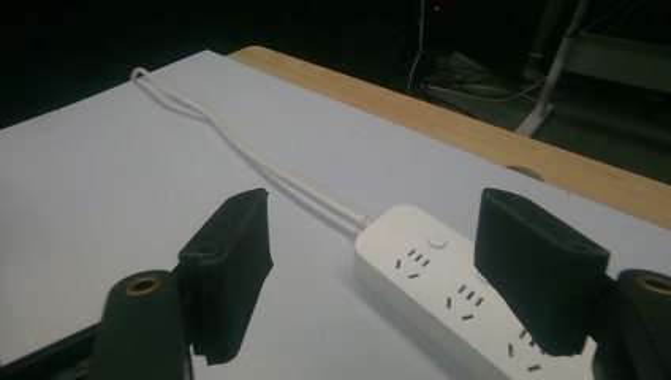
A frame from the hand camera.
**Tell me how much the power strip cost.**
The photo doesn't show what the power strip cost, so I can't tell.

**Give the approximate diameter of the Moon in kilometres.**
About 3,474 km

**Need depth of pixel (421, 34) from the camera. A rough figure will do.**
Somewhere near 188 cm.

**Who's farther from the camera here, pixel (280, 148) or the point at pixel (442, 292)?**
Pixel (280, 148), it's more distant.

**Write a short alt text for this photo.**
A white power strip with its cord lies on a pale tabletop between two dark gripper fingers.

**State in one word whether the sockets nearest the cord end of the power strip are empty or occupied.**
Empty

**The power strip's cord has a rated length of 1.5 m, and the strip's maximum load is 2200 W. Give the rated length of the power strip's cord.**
The cord's rated length is 1.5 m.

